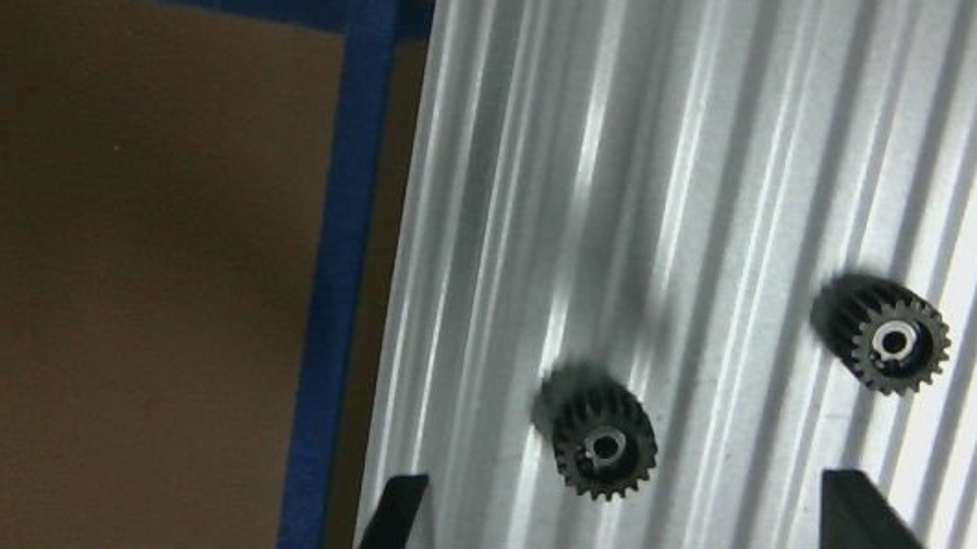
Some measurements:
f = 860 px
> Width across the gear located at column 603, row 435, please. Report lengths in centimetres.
2.1
